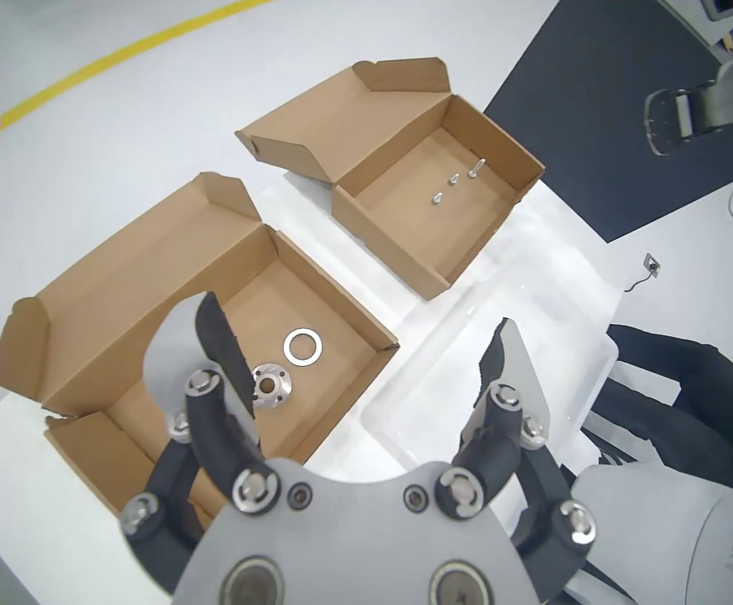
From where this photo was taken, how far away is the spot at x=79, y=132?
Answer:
It's 112.0 centimeters away.
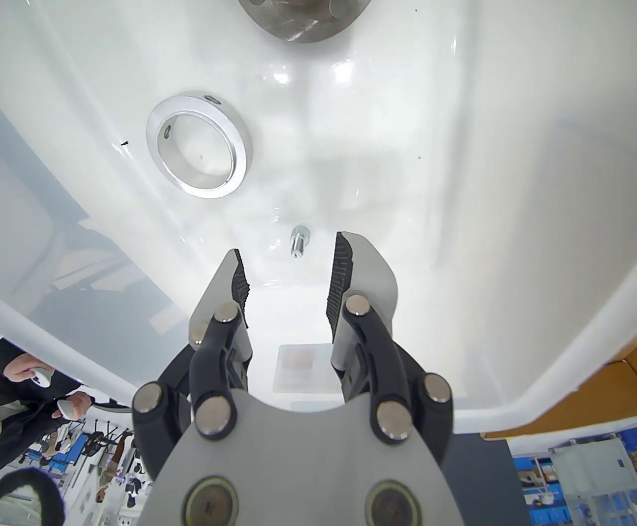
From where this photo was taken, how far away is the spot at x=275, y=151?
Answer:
It's 12.5 centimeters away.
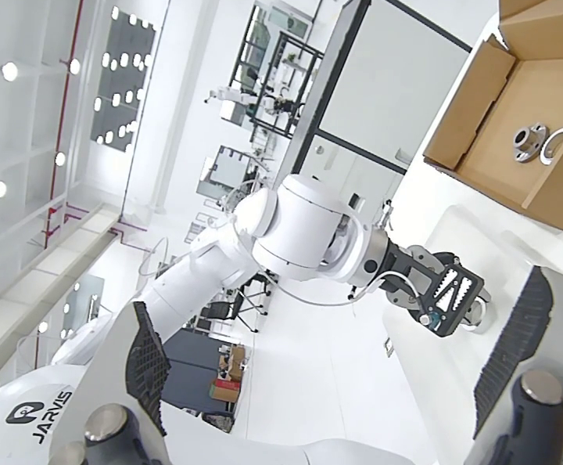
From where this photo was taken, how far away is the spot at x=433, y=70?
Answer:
It's 104.8 centimeters away.
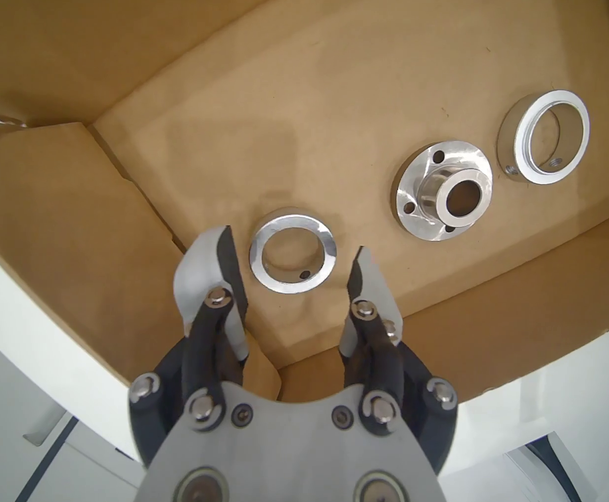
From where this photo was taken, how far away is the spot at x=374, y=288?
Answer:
It's 10.2 centimeters away.
